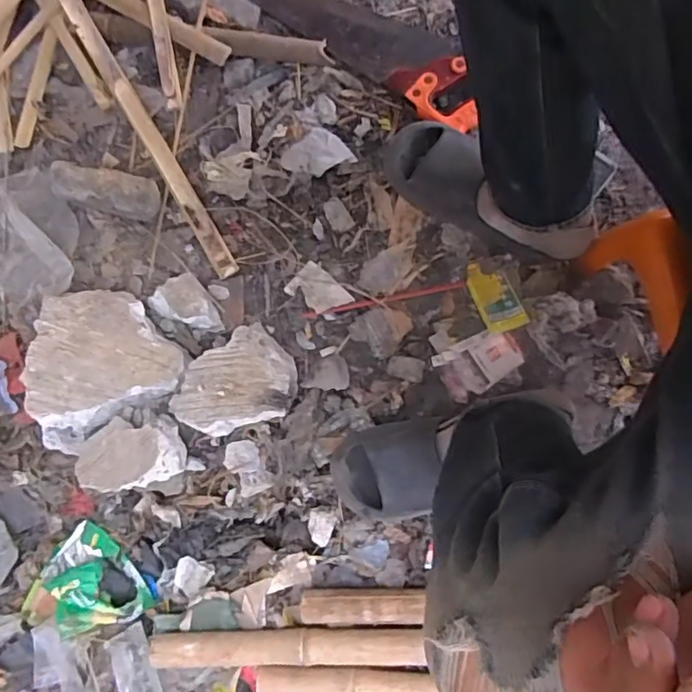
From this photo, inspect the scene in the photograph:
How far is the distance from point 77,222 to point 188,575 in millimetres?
537

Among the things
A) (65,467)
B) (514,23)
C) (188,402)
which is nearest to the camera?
(514,23)

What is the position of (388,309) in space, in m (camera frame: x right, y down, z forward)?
(0.058, -0.050, 0.788)

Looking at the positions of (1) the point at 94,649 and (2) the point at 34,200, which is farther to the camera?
(2) the point at 34,200

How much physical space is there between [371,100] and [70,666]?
2.994 ft

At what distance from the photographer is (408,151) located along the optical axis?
79.1 centimetres

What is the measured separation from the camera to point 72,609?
788 millimetres

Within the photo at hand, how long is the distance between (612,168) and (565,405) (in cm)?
35.0

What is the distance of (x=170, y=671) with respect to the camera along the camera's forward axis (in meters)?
0.747

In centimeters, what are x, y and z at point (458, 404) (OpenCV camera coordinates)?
(15.0, 7.8, 75.8)

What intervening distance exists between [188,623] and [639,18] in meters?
0.813

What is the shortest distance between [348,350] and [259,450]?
7.29 inches

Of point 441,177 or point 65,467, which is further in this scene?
point 65,467

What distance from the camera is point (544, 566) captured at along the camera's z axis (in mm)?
258

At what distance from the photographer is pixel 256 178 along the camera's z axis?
2.657 feet

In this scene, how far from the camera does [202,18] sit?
33.99 inches

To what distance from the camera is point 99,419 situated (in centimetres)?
80.0

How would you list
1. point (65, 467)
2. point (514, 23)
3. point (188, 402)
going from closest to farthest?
point (514, 23), point (188, 402), point (65, 467)

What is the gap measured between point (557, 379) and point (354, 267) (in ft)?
1.031

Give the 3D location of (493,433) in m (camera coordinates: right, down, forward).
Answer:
(0.136, 0.081, 0.527)

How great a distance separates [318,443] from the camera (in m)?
0.768

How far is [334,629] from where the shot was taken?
2.412 ft

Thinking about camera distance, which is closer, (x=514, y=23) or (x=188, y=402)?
(x=514, y=23)
